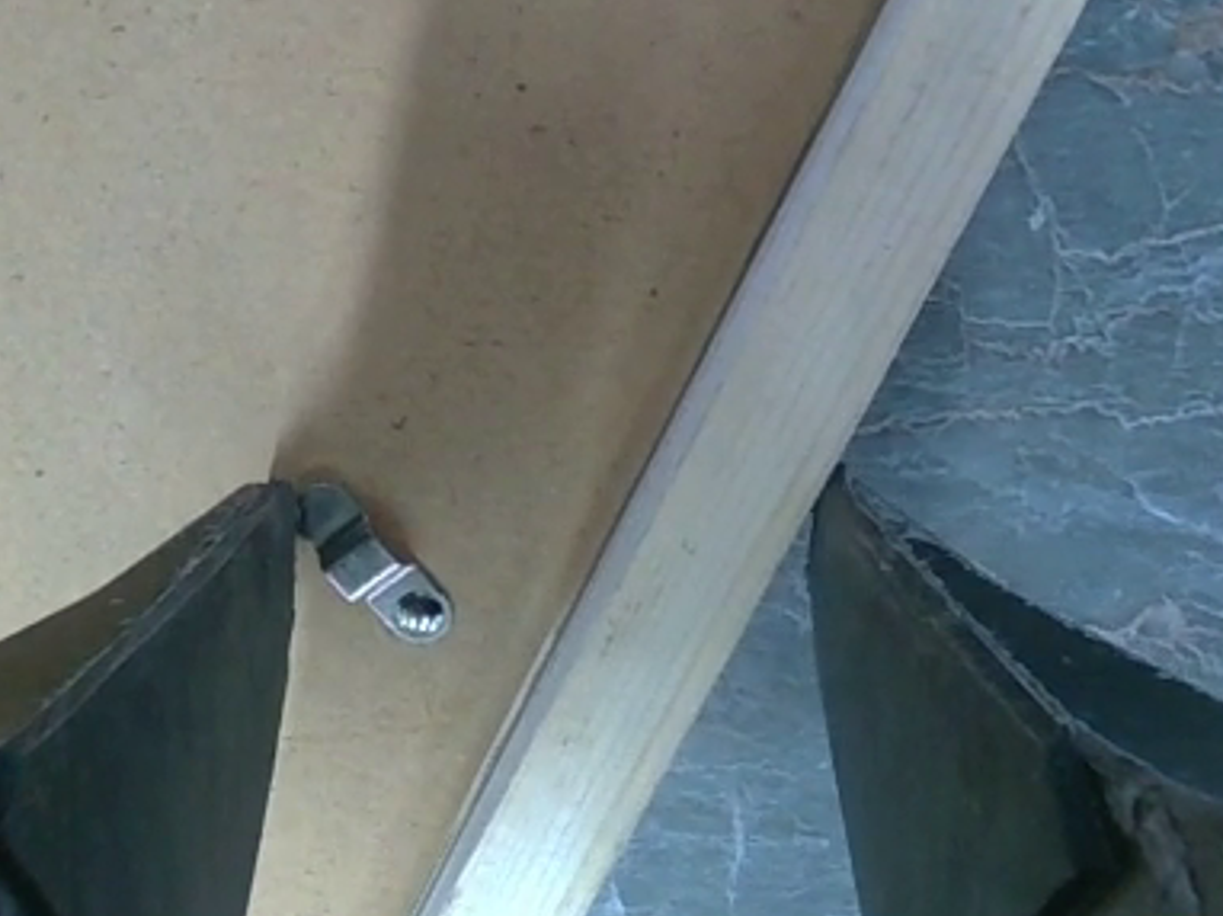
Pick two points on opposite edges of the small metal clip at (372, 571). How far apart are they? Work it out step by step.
True size ≈ 2.2 cm
Edges: (302, 501), (436, 635)
Apparent size = √((436 − 302)² + (635 − 501)²) = 190 px
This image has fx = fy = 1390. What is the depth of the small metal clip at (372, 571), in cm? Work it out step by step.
Distance = focal length × true size / apparent size = 1390 × 2.2 / 190 = 16.1 cm
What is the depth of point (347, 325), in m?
0.150
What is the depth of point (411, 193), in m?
0.146
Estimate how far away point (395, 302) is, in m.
0.149
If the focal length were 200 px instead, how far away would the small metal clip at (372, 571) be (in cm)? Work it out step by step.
Distance = focal length × true size / apparent size = 200 × 2.2 / 190 = 2.3 cm
